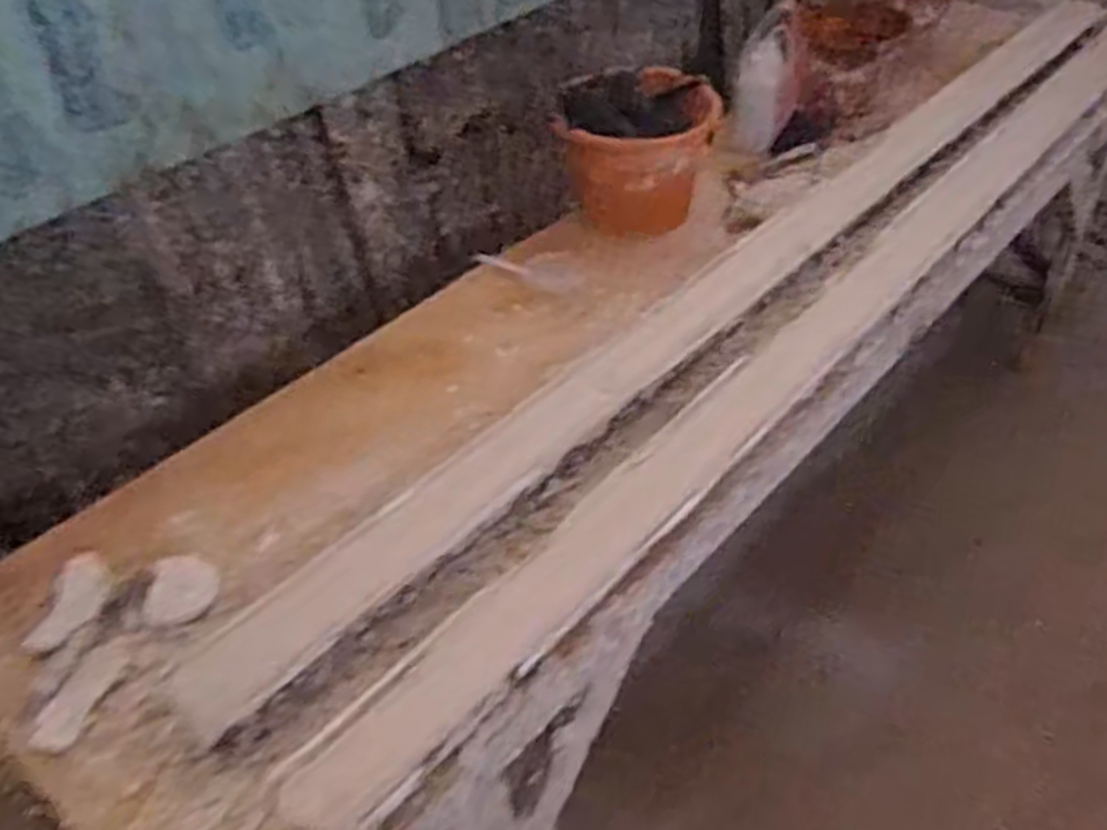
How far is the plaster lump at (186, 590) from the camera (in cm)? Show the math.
Opposite edges: (146, 590), (219, 590)
Physical size ≈ 8.0 cm
Size in pixels = 219 − 146 = 73 px
Focal length ≈ 920 px
Depth = focal length × physical size ÷ size in pixels = 920 × 8.0 ÷ 73 = 100.8 cm
